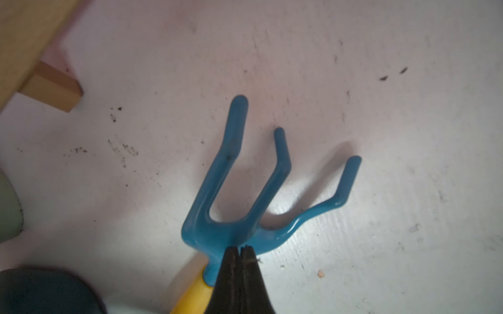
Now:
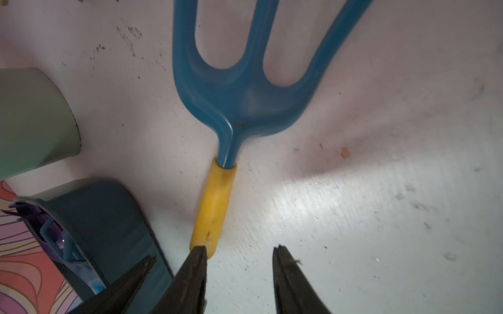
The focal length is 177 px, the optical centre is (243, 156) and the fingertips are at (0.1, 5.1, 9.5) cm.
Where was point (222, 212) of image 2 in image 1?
out of view
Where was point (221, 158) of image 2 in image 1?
[208, 277]
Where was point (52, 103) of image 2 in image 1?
out of view
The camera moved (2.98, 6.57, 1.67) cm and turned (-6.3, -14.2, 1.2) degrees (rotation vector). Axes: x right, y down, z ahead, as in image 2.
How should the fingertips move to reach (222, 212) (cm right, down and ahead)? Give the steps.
In image 1: out of view, so can't triangulate
Depth by eye ≈ 13.9 cm
Right of the camera ≈ -1.7 cm
Down from the camera ≈ 4.1 cm
Offset = (right, down, depth) − fingertips = (-1.7, 4.1, 13.9) − (0.1, 5.1, 9.5) = (-1.8, -1.0, 4.4) cm
Between the fingers? no
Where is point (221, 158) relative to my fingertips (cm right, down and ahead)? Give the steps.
In image 1: (208, 277)
Lens distortion: small, but non-square pixels can throw off triangulation
Depth by eye ≈ 11.6 cm
Right of the camera = (x − centre x) × depth / focal length = (221 − 243) × 11.6 / 177 = -1.4 cm
Down from the camera = (y − centre y) × depth / focal length = (158 − 156) × 11.6 / 177 = 0.1 cm
Offset = (right, down, depth) − fingertips = (-1.4, 0.1, 11.6) − (0.1, 5.1, 9.5) = (-1.5, -5.0, 2.1) cm
Between the fingers? no
